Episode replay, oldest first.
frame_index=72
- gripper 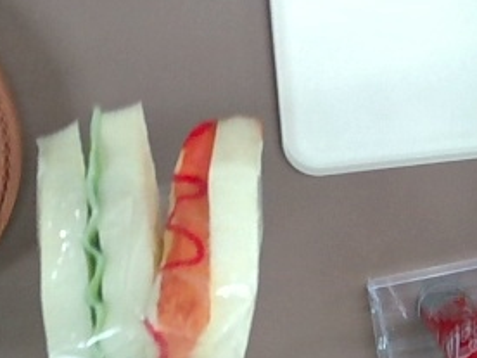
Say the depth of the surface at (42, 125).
From the viewpoint of this photo, the surface at (42, 125) is 59.5cm away.
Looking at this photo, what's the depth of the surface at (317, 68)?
The distance between the camera and the surface at (317, 68) comes out to 58.4cm.
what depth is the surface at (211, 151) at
The picture puts the surface at (211, 151) at a depth of 16.8cm.
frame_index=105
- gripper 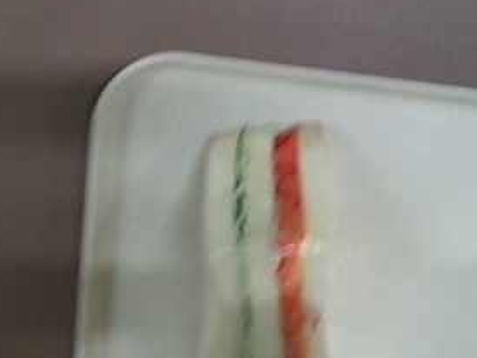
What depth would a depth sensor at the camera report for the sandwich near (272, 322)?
From the look of it, the sandwich near (272, 322) is 24.7cm from the camera.
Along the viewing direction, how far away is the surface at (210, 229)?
Along the camera's viewing axis, the surface at (210, 229) is 27.9cm out.
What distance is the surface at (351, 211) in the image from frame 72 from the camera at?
The z-distance from the camera to the surface at (351, 211) in the image from frame 72 is 62.9cm.
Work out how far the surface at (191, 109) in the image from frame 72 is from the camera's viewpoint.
The depth at the surface at (191, 109) in the image from frame 72 is 59.5cm.
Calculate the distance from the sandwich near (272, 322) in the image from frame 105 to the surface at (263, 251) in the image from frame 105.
In the real scene, the sandwich near (272, 322) in the image from frame 105 and the surface at (263, 251) in the image from frame 105 are separated by 2.8cm, point to point.
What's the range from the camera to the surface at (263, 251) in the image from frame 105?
Seen from the camera, the surface at (263, 251) in the image from frame 105 lies at a depth of 26.1cm.
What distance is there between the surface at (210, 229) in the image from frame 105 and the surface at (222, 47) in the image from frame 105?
The surface at (210, 229) in the image from frame 105 and the surface at (222, 47) in the image from frame 105 sit about 7.8cm from each other.
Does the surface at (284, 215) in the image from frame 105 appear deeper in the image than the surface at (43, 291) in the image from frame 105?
no
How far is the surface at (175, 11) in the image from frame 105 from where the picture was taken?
Measured from the camera, the surface at (175, 11) in the image from frame 105 is 28.4cm away.
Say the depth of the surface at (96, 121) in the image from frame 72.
The distance between the camera and the surface at (96, 121) in the image from frame 72 comes out to 17.2cm.
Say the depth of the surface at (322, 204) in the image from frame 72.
The depth at the surface at (322, 204) in the image from frame 72 is 62.6cm.
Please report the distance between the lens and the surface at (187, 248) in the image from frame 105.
From the lens, the surface at (187, 248) in the image from frame 105 is about 30.5cm away.
